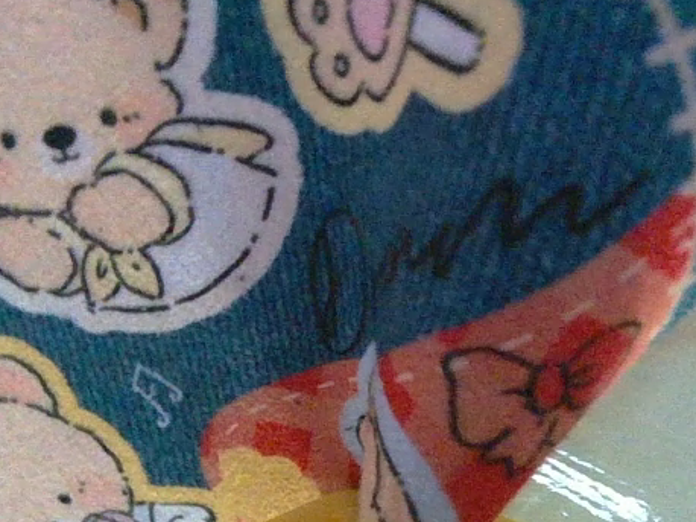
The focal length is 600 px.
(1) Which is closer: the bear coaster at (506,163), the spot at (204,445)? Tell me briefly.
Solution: Looks like the bear coaster at (506,163).
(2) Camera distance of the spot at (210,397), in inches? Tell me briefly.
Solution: Approximately 3.4 inches.
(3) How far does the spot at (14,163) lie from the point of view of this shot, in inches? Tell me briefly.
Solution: The camera is 3.0 inches from the spot at (14,163).
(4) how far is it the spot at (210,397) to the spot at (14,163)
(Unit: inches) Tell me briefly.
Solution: It comes to 1.5 inches.
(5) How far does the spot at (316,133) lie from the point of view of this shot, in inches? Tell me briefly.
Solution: That's 2.8 inches.
